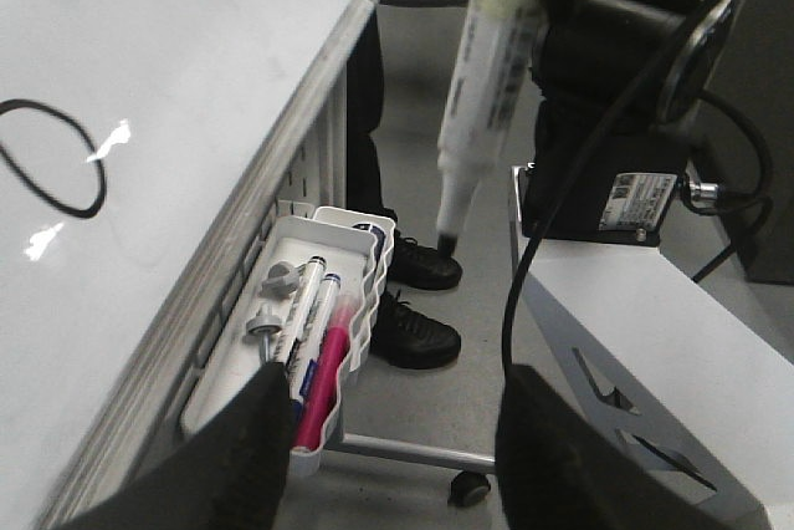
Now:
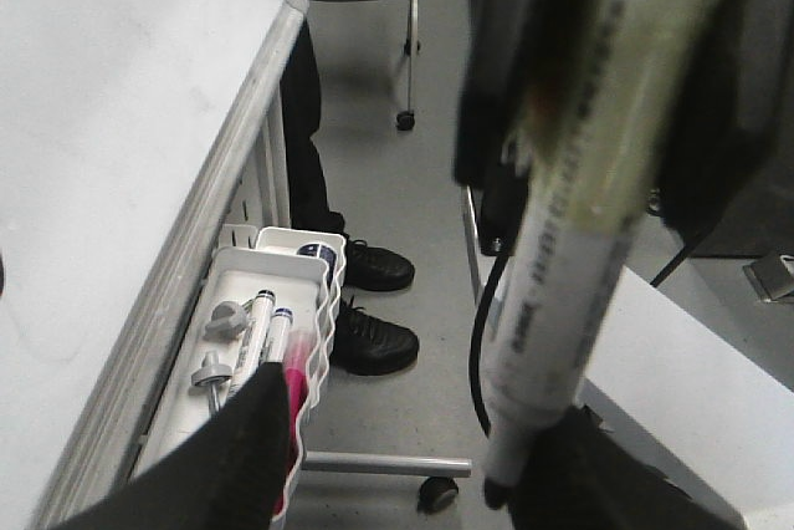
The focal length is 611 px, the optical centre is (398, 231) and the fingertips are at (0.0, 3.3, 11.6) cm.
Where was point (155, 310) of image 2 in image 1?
[225, 238]
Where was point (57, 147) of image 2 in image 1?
[156, 90]
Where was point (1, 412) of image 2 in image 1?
[94, 298]
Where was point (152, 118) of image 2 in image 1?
[234, 78]
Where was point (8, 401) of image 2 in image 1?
[100, 290]
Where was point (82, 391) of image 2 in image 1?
[161, 292]
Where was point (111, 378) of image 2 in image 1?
[184, 287]
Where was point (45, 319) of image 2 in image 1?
[136, 228]
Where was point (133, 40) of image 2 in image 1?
[224, 10]
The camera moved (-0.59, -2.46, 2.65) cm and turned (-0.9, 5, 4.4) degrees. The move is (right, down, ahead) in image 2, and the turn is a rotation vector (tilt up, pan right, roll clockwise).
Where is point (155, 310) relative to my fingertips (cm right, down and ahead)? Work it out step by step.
Same point in image 1: (225, 238)
Lens distortion: small
Without the rotation = (225, 238) rotated by (0.9, -5, -4.4) degrees = (167, 244)
Disparity in y = 244 - 310 = -66 px
Pixels from centre = 244 - 231 = 13 px
Depth = (focal length · move down - pixels from centre · move ahead) / disparity = (611 · (-2.46) - 13 · 2.65) / (-66) = (-1503.06 - 34.45) / (-66) = -1537.51 / (-66) = 23.3 cm
Right of the camera = (x - centre x) · depth / focal length = (155 - 398) · 23.3 / 611 = -9.3 cm
Down from the camera = (y - centre y) · depth / focal length = (310 - 231) · 23.3 / 611 = 3.0 cm
Offset = (right, down, depth) - fingertips = (-9.3, 3.0, 23.3) - (0.0, 3.3, 11.6) = (-9.3, -0.3, 11.7) cm
Between the fingers? no
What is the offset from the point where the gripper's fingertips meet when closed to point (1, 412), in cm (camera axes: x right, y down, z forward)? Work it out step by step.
Same point in image 1: (94, 298)
Lens distortion: small
Without the rotation = (94, 298) rotated by (0.9, -5, -4.4) degrees = (31, 318)
Disparity in y = 318 - 412 = -94 px
Pixels from centre = 318 - 231 = 87 px
Depth = (focal length · move down - pixels from centre · move ahead) / disparity = (611 · (-2.46) - 87 · 2.65) / (-94) = (-1503.06 - 230.55) / (-94) = -1733.61 / (-94) = 18.4 cm
Right of the camera ≈ -11.8 cm
Down from the camera ≈ 5.4 cm
Offset = (right, down, depth) - fingertips = (-11.8, 5.4, 18.4) - (0.0, 3.3, 11.6) = (-11.8, 2.1, 6.8) cm
Between the fingers? no
